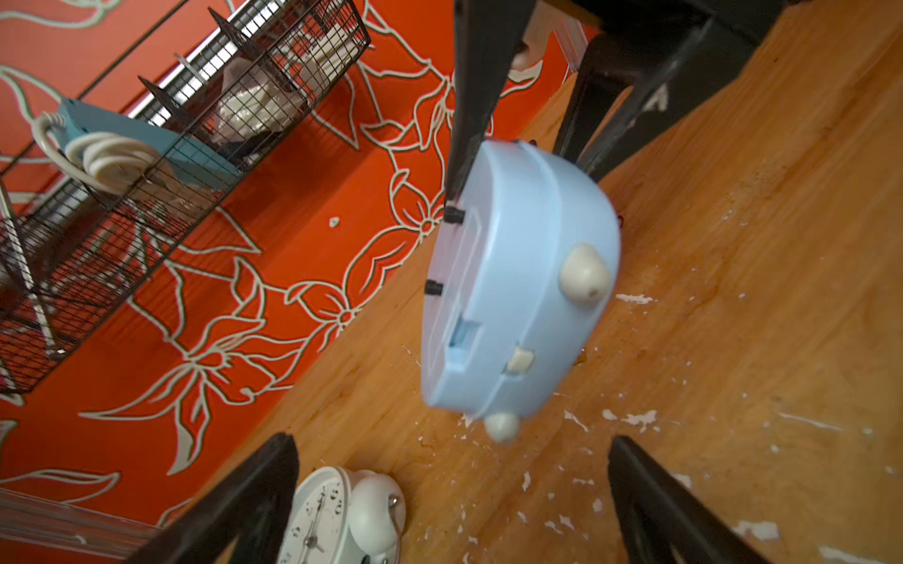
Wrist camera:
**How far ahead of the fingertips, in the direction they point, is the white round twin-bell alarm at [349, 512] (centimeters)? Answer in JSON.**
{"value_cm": 7.1}

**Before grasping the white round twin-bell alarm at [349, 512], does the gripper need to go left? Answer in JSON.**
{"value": true}

